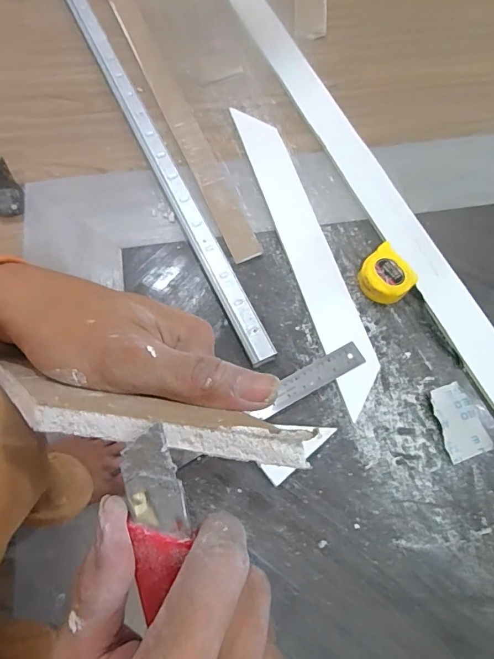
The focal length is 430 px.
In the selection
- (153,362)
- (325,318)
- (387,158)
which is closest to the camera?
(153,362)

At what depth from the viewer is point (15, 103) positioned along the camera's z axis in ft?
2.664

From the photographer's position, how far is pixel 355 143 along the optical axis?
0.809 metres

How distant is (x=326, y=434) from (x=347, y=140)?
0.556m

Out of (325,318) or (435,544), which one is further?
(325,318)

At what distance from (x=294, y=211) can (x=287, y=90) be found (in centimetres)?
29.1

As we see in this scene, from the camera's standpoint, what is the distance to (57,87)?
33.15 inches

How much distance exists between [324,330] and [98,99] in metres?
0.631

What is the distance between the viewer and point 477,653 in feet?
1.698

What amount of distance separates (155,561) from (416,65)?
106.3cm

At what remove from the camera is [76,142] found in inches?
31.17

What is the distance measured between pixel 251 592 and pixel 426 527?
49.1cm

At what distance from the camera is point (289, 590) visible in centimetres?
53.5

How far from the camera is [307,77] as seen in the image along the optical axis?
2.876ft

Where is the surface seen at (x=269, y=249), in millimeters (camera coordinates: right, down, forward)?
(37, -133, 715)

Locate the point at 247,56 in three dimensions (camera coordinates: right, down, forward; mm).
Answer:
(2, -560, 881)

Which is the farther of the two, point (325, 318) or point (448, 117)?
point (448, 117)

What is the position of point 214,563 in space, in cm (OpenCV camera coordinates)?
(-1.1, 8.0, 14.6)

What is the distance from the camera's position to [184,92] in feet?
2.747

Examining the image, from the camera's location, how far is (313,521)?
564mm

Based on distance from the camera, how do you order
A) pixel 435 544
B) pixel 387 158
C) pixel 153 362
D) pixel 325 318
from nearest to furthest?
pixel 153 362
pixel 435 544
pixel 325 318
pixel 387 158

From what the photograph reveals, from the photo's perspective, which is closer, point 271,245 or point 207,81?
point 271,245

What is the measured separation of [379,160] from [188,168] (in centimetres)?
35.0
